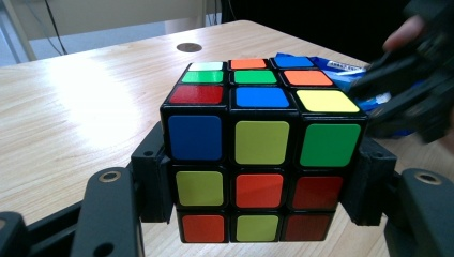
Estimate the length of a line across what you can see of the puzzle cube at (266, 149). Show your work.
Actual size ~ 5.6 cm
Edges: (166, 152), (357, 147)
Size in pixels = sqrt((357 - 166)**2 + (152 - 147)**2) = 191 px
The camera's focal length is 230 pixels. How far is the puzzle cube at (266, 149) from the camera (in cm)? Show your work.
Distance = focal length * actual size / size in pixels = 230 * 5.6 / 191 = 6.7 cm
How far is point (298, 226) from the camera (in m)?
0.083
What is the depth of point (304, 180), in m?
0.072
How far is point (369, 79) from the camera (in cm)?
20.3
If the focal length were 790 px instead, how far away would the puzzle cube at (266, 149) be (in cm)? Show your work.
Distance = focal length * actual size / size in pixels = 790 * 5.6 / 191 = 23.2 cm
